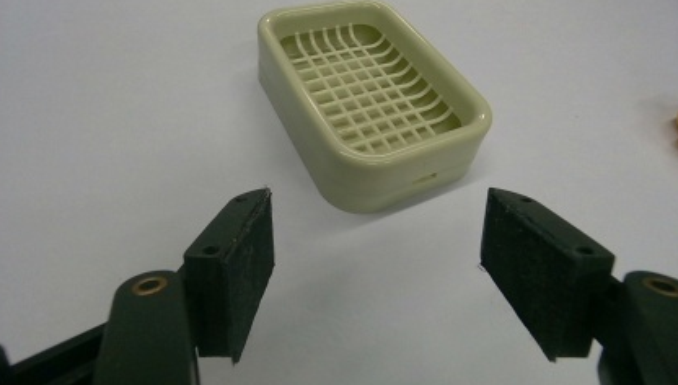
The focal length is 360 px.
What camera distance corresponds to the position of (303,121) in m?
0.16

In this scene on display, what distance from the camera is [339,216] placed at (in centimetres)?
16.1

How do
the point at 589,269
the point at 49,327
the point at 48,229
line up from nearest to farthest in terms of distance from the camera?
the point at 589,269 → the point at 49,327 → the point at 48,229

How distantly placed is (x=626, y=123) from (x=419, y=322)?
0.651 ft

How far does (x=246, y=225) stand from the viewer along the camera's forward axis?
81 millimetres

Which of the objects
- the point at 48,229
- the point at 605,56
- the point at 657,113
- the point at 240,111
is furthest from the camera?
the point at 605,56

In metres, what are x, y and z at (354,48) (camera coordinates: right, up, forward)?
(0.009, 0.086, 0.209)

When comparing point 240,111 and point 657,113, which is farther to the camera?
point 657,113

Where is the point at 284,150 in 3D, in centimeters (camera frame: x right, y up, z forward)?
(-2.8, 2.1, 18.0)

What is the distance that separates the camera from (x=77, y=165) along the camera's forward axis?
0.531 ft

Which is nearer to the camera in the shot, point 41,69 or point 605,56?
point 41,69

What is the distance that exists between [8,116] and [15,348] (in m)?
0.12

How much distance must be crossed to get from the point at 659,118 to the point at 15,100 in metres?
0.38

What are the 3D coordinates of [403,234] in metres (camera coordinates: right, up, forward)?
(0.029, -0.019, 0.159)

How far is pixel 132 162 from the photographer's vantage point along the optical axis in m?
0.17

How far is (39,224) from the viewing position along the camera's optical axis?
0.14 m

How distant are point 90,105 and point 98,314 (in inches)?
4.50

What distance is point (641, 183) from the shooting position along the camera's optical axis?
0.19 metres

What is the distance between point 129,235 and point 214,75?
4.20 inches

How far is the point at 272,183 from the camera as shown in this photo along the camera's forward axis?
6.60 inches

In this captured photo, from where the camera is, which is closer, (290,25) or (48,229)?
(48,229)

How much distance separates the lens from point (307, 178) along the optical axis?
17.1 centimetres

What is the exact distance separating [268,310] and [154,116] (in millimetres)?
120
